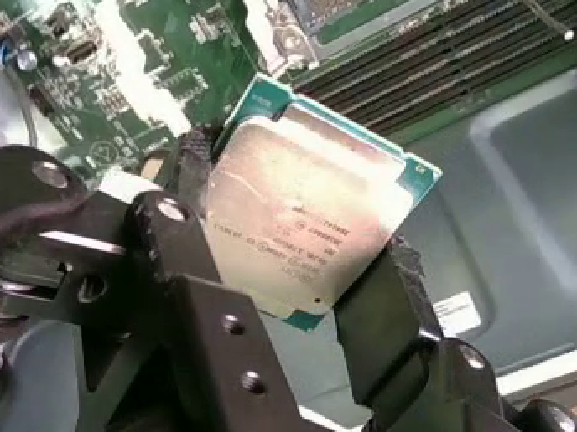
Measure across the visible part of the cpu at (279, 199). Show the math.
Real span ≈ 4.2 cm
Edge pixels: (213, 163), (377, 254)
Span in the image = √((377 − 213)² + (254 − 163)²) = 188 px
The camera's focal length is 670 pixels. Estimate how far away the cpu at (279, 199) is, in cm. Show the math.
Depth = focal length × real span / span in the image = 670 × 4.2 / 188 = 15.0 cm
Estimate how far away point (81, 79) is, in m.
0.277
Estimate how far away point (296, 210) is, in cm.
14.6
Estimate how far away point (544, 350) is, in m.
0.180
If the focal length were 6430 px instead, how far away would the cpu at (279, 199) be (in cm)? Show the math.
Depth = focal length × real span / span in the image = 6430 × 4.2 / 188 = 143.6 cm
